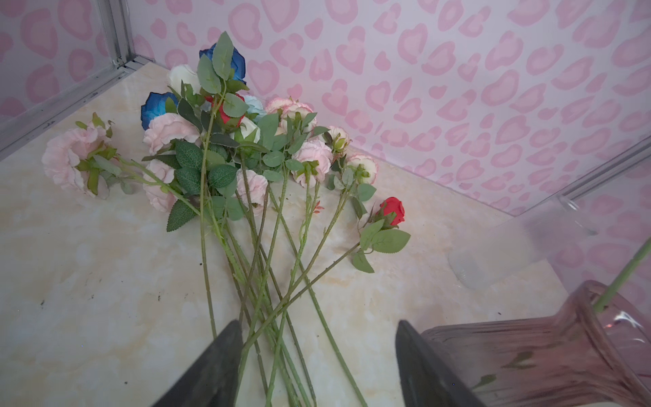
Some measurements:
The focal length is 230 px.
Which side edge of the image does the red rose @ 392,205 fail to be nearer to than the vase, right or left?
1: left 2: right
2
To help a person at the camera spot the pale pink flower @ 168,126, should I tell them it's left or right of the vase?
1: left 2: right
1
Which would be the incorrect pick if the instruction was 'take the one on the right in this view', the dark blue bloom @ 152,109 or the red rose @ 392,205?
1: the red rose 2: the dark blue bloom
2
If something moved straight from the lens to each object at the same pace, which trip, to the pale pink flower @ 168,126 or the vase, would be slower?
1: the vase 2: the pale pink flower
2
If one arm comes in from the left edge of the photo and another from the right, which arm is farther from the dark blue bloom, left or right?
1: left 2: right
2
A gripper starting at the camera moves straight at a fixed speed. Which of the pale pink flower @ 168,126 or the red rose @ 392,205 takes more time to reach?
1: the red rose 2: the pale pink flower
1
